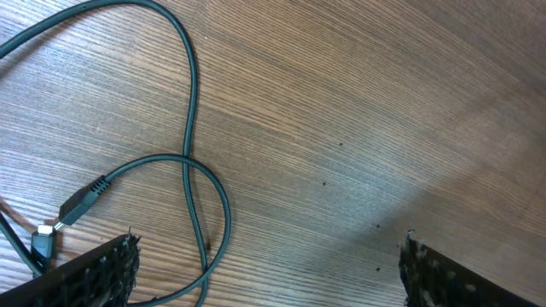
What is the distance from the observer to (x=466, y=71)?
28.5cm

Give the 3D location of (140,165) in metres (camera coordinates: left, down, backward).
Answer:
(0.108, 0.009, -0.223)

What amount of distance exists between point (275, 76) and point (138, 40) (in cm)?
11.1

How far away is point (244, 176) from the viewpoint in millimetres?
251

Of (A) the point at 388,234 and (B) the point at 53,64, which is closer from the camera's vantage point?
(B) the point at 53,64

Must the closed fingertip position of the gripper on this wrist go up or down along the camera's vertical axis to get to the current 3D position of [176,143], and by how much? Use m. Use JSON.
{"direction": "up", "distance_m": 0.043}

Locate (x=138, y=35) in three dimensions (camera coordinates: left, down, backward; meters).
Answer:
(0.102, -0.090, -0.208)

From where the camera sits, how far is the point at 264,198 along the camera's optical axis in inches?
10.27

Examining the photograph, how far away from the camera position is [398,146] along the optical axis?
284 mm

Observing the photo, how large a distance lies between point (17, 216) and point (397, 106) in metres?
0.343

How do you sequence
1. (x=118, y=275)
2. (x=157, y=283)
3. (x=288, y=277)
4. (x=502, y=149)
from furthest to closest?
(x=502, y=149) → (x=288, y=277) → (x=157, y=283) → (x=118, y=275)

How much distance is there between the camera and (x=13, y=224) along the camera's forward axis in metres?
0.215

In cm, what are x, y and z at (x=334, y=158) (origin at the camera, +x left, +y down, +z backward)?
(-6.0, 0.4, -26.9)

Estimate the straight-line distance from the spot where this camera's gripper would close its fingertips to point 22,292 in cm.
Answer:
6.4

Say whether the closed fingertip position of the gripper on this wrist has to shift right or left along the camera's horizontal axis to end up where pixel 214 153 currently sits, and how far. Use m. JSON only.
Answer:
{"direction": "left", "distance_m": 0.050}

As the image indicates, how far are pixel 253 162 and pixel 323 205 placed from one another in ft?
0.279

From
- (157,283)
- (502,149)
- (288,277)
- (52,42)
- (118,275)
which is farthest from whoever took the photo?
(502,149)

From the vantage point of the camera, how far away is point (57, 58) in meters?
0.199

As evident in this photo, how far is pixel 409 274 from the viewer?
0.091m

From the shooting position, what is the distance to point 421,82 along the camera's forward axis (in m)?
0.275

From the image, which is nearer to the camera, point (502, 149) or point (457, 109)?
point (457, 109)

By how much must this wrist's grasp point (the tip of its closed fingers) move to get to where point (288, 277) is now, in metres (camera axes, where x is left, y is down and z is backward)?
(-0.017, 0.094, -0.191)

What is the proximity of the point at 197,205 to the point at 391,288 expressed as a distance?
248mm

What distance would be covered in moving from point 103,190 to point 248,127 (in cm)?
12.6

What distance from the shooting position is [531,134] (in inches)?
12.84

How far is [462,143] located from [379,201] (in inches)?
4.58

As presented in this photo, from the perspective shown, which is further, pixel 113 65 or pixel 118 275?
pixel 113 65
